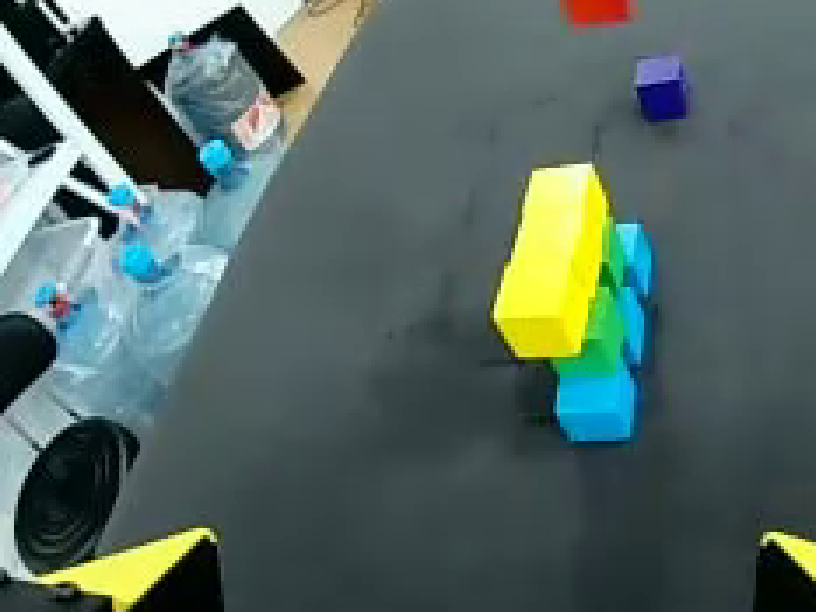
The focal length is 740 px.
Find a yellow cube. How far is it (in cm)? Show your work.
Pixel: (555, 267)
Edge pixels: (512, 250), (597, 271)
Size in pixels = √((597 - 512)² + (271 - 250)²) = 88 px
Actual size ≈ 3.8 cm
Depth = focal length × actual size / size in pixels = 740 × 3.8 / 88 = 32.0 cm
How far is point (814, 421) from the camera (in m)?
0.310
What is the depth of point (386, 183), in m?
0.560
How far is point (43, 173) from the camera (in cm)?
145.0
